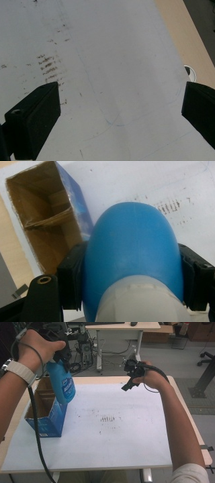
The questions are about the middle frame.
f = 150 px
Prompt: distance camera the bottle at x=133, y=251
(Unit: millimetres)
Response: 74 mm.

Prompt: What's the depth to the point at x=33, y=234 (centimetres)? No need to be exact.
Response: 30 cm.

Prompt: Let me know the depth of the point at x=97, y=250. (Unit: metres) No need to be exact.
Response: 0.08 m.

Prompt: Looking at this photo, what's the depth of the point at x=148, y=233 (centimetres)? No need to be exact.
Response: 8 cm.

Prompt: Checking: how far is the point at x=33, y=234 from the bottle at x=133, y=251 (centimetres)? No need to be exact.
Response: 28 cm.

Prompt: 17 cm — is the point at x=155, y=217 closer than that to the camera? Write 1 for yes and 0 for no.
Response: 1

